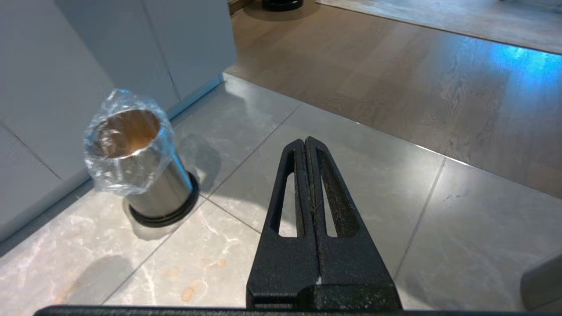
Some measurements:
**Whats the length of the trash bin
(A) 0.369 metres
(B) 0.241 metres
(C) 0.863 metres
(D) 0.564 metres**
(A) 0.369 metres

